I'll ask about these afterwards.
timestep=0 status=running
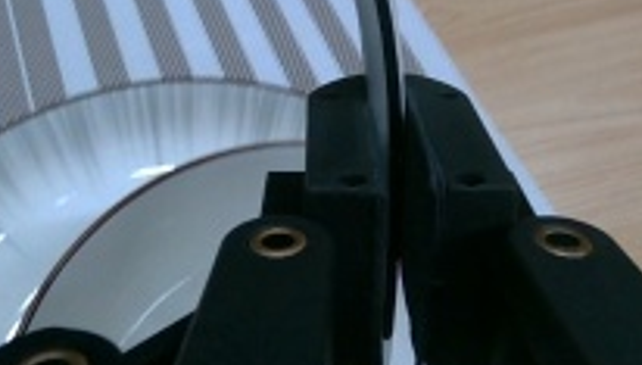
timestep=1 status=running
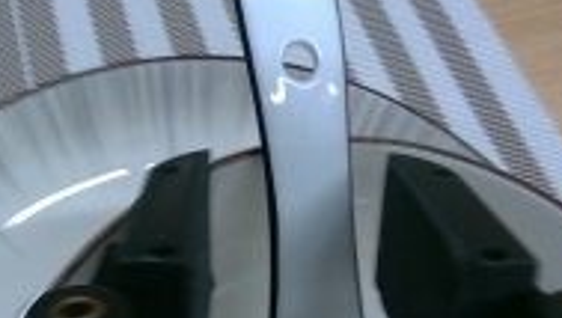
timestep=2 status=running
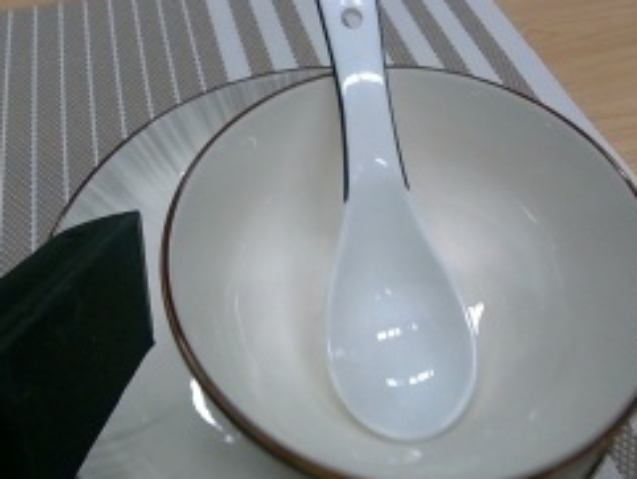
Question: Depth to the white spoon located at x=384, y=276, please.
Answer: The camera is 6.4 in from the white spoon located at x=384, y=276.

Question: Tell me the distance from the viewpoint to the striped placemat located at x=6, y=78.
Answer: Somewhere near 11.0 in.

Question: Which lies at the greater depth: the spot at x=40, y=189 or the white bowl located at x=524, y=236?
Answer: The spot at x=40, y=189, it's more distant.

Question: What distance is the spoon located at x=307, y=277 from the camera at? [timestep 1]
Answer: Estimated at 3.7 in.

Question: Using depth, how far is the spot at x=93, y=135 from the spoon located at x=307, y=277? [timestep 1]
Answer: I'd say 3.6 in.

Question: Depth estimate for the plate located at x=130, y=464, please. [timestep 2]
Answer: Close to 6.2 in.

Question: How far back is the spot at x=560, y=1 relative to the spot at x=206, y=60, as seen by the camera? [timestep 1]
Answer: It's 3.5 in farther away.

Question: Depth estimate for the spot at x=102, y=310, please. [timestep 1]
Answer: It's roughly 2.7 in from the lens.

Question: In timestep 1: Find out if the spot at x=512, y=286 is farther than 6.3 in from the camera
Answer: no

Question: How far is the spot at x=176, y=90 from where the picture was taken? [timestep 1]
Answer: The spot at x=176, y=90 sits about 6.7 in away.

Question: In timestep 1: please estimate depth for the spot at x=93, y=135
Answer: The spot at x=93, y=135 sits about 6.5 in away.

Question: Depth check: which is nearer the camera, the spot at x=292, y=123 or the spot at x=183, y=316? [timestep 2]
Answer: Looks like the spot at x=183, y=316.

